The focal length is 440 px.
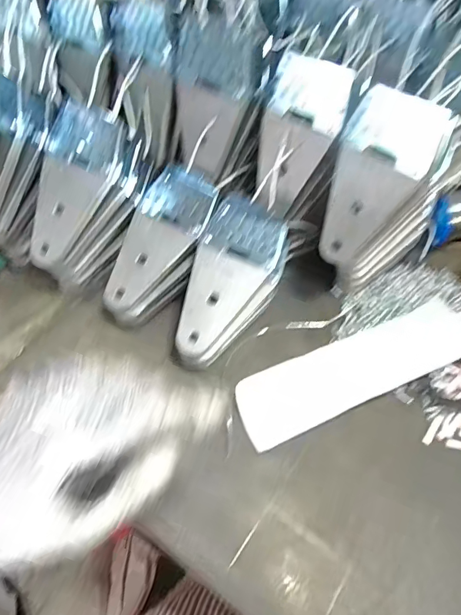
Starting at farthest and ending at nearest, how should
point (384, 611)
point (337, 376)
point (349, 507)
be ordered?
point (337, 376) → point (349, 507) → point (384, 611)

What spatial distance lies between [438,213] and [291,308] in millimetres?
196

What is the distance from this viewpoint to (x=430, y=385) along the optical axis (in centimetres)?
38.9

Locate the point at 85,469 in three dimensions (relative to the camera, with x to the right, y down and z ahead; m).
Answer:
(-0.060, 0.067, 0.181)

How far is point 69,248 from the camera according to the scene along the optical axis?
1.269ft

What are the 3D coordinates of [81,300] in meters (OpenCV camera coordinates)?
(-0.144, -0.007, 0.421)

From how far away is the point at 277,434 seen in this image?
354mm

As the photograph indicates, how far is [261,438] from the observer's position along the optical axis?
0.352 metres

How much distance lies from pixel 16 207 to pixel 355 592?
41.5cm

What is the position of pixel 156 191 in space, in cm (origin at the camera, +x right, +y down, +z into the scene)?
(-7.0, -11.0, 41.4)

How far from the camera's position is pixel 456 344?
1.326 ft

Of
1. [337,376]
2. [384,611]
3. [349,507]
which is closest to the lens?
[384,611]

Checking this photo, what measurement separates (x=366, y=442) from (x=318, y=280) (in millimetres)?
174

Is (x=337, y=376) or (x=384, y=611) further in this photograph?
(x=337, y=376)

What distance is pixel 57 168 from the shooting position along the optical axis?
1.233 ft

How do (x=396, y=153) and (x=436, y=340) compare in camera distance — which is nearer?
(x=396, y=153)

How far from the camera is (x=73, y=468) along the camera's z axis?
17.9 cm

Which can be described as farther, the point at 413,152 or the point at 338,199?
the point at 338,199

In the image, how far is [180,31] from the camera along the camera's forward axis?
347 millimetres

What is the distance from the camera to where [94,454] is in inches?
7.12

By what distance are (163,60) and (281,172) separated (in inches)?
5.28

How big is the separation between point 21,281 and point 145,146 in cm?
18.4

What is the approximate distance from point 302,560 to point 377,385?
0.155 metres
